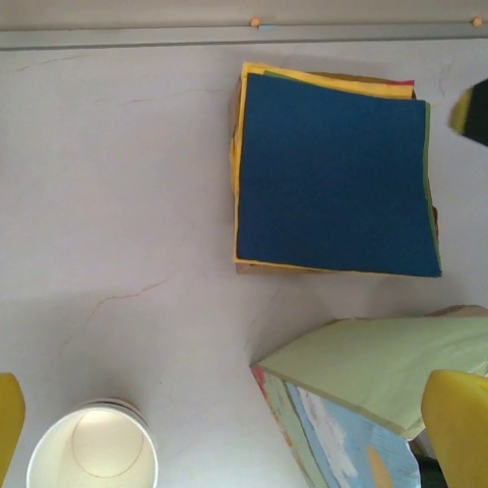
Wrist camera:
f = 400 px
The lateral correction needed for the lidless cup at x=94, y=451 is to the left.
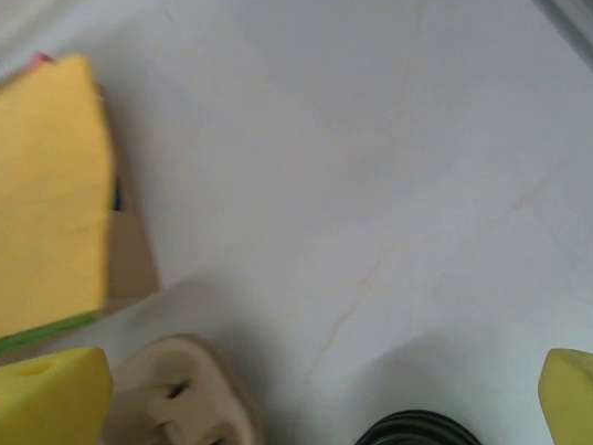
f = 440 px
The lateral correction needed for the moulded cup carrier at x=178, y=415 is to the left.
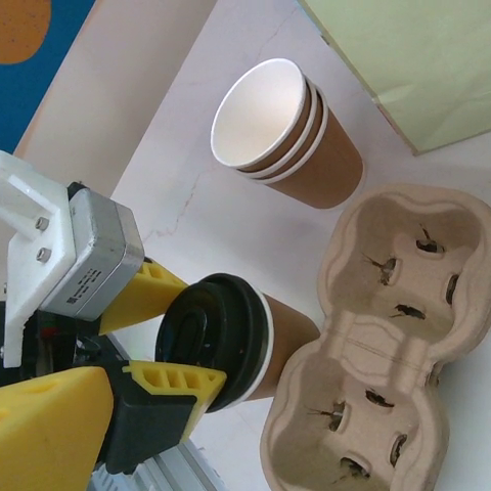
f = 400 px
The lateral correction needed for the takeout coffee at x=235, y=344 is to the left.
